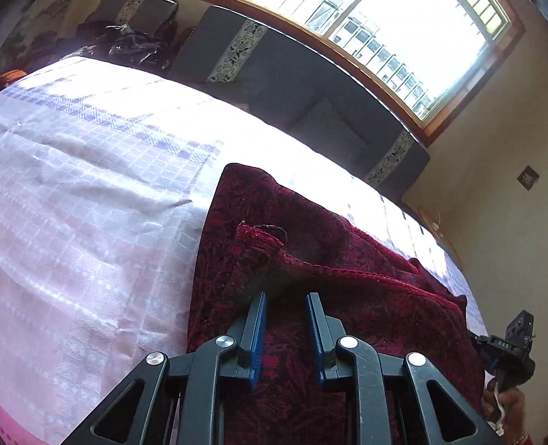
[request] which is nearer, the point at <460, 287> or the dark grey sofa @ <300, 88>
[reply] The point at <460, 287>
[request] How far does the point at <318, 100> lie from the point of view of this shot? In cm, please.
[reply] 99.6 centimeters
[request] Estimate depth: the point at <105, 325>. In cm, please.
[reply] 8.3 centimeters
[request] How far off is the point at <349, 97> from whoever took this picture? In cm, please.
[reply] 99.8 centimeters
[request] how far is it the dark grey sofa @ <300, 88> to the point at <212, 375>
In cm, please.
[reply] 116.8 centimeters
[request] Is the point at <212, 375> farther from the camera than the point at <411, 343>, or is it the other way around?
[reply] The point at <411, 343>
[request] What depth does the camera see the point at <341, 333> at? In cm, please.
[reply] 8.3 centimeters
